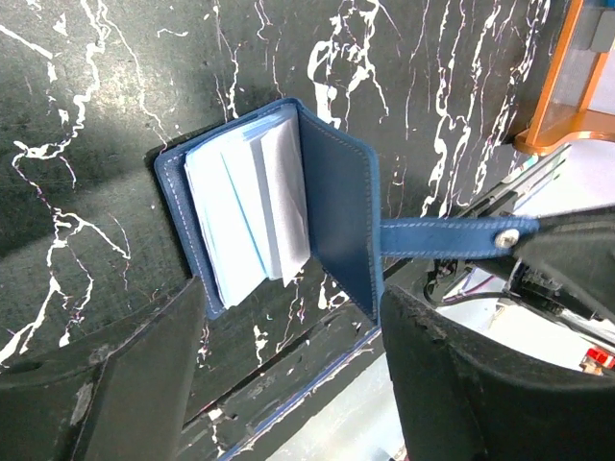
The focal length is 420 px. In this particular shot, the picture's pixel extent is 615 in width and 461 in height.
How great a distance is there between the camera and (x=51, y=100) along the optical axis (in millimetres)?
141

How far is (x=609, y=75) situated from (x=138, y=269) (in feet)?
2.141

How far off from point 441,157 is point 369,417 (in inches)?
14.39

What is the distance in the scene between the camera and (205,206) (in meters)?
0.198

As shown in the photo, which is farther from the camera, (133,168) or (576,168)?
(576,168)

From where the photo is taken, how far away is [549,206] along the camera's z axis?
2.467ft

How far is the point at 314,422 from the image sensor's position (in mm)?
430

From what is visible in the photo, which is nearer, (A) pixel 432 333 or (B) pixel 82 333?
(A) pixel 432 333

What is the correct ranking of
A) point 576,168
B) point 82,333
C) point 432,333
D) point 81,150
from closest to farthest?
point 432,333
point 81,150
point 82,333
point 576,168

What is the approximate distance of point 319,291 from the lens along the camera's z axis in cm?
32.5

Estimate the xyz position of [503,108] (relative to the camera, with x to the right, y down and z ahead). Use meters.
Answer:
(0.201, -0.126, 0.432)

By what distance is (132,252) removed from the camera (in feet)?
0.620

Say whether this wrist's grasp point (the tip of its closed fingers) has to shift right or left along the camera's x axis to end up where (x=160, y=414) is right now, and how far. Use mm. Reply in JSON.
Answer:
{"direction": "left", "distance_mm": 29}

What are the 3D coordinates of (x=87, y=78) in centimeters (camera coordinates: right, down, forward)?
(-7.9, -5.5, 14.6)

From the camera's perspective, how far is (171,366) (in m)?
0.109

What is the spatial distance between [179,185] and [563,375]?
16.1cm

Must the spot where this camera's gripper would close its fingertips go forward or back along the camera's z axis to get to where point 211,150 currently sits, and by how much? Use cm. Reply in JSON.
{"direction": "forward", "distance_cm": 4.0}

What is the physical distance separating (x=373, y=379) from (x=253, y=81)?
1.349 feet

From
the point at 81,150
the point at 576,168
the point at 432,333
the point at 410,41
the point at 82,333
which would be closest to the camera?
the point at 432,333

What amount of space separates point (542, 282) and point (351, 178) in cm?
37.7

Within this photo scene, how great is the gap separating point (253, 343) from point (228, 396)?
0.164 feet

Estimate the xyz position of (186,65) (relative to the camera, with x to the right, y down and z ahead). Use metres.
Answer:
(-0.050, -0.068, 0.171)

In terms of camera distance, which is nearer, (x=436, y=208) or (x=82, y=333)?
(x=82, y=333)

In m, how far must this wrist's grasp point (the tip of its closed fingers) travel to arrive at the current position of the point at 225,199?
0.074

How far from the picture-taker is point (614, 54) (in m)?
0.555

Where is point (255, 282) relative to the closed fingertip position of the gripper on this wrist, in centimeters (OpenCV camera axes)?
(-2.4, 1.2, 9.5)

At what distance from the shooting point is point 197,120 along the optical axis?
0.608ft
